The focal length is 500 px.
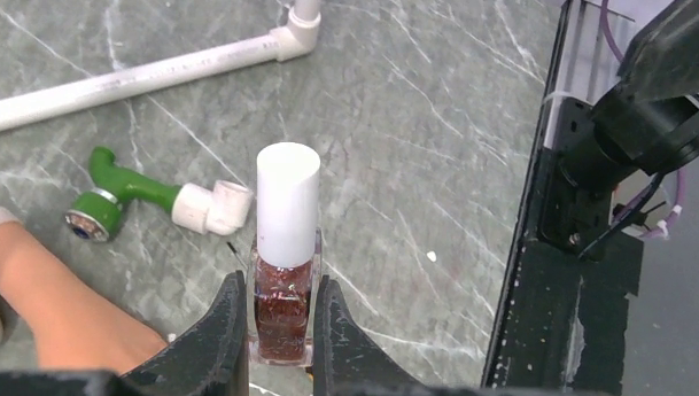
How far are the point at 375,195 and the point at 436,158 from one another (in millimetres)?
85

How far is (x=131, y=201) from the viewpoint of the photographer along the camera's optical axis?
0.430 m

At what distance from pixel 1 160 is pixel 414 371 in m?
0.408

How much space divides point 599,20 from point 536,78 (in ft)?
0.519

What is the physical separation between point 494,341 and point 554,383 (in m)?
0.061

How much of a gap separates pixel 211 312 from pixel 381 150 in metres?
0.423

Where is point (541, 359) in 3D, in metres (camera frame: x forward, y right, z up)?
(0.447, 0.171, -0.145)

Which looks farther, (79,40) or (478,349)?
(79,40)

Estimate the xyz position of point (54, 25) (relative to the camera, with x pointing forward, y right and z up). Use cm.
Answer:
(50.0, -30.6, 17.9)

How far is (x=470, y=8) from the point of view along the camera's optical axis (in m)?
0.657

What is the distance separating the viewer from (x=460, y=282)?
46.9 cm

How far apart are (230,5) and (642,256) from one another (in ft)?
1.707

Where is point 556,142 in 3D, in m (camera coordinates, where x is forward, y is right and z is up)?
(0.563, 0.224, 0.059)

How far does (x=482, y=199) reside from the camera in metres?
0.520

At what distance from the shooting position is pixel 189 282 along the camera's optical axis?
40.8 centimetres

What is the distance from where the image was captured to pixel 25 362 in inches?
13.72

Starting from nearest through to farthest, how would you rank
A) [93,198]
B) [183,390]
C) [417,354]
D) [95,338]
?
1. [183,390]
2. [95,338]
3. [93,198]
4. [417,354]

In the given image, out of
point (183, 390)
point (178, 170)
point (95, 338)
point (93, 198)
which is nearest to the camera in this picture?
point (183, 390)

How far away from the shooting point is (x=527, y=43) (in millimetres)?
652

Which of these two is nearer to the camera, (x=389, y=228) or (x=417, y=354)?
(x=417, y=354)

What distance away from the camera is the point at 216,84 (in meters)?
0.512

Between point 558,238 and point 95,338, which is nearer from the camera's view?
point 95,338

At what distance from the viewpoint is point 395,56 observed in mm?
587
